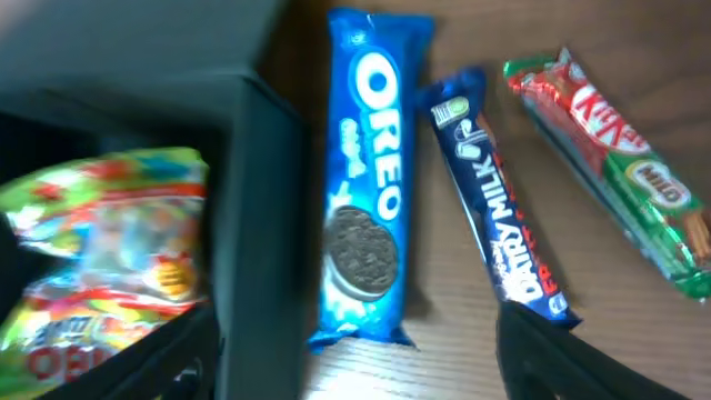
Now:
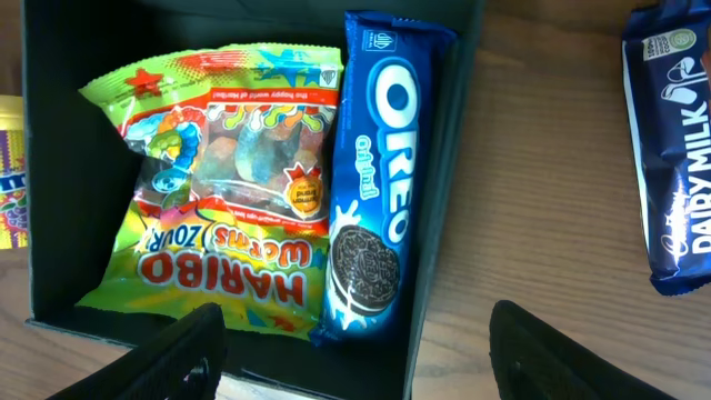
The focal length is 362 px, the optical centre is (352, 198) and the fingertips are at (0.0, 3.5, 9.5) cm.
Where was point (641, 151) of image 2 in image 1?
[465, 203]
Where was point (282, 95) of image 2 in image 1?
[155, 191]
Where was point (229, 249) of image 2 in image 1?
[113, 338]
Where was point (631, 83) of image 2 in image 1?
[440, 145]
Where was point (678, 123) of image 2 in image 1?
[473, 176]
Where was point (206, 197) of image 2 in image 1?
[95, 287]
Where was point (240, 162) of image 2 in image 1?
[123, 253]
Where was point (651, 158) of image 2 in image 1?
[470, 210]
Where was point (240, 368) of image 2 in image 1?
out of view
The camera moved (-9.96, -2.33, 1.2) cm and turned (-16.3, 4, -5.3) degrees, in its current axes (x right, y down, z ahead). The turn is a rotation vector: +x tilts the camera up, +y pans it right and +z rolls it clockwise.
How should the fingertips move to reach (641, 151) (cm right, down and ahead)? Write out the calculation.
In image 1: (465, 203)
Lens distortion: small
Without the rotation = (465, 203) rotated by (16.3, -4, 5.3) degrees = (445, 108)
Disparity in x = 445 − 641 = -196 px
Pixels from centre = 445 − 352 = 93 px
Depth = (focal length × move right − pixels from centre × move ahead) / disparity = (362 × (-9.96) − 93 × 1.2) / (-196) = (-3605.52 − 111.6) / (-196) = -3717.12 / (-196) = 19.0 cm
Right of the camera ≈ 15.4 cm
Down from the camera ≈ -2.5 cm
From the fingertips = (right, down, depth) − fingertips = (15.4, -2.5, 19.0) − (0.0, 3.5, 9.5) = (15.4, -6.0, 9.5) cm
Would the fingertips close on that exact spot? no
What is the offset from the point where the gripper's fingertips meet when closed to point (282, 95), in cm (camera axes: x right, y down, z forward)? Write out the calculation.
In image 1: (155, 191)
Lens distortion: small
Without the rotation = (155, 191) rotated by (16.3, -4, 5.3) degrees = (115, 60)
Disparity in x = 115 − 282 = -167 px
Pixels from centre = 115 − 352 = -237 px
Depth = (focal length × move right − pixels from centre × move ahead) / disparity = (362 × (-9.96) − (-237) × 1.2) / (-167) = (-3605.52 − (-284.4)) / (-167) = -3321.12 / (-167) = 19.9 cm
Right of the camera = (x − centre x) × depth / focal length = (282 − 352) × 19.9 / 362 = -3.8 cm
Down from the camera = (y − centre y) × depth / focal length = (95 − 198) × 19.9 / 362 = -5.7 cm
From the fingertips = (right, down, depth) − fingertips = (-3.8, -5.7, 19.9) − (0.0, 3.5, 9.5) = (-3.8, -9.2, 10.4) cm
Would the fingertips close on that exact spot? no
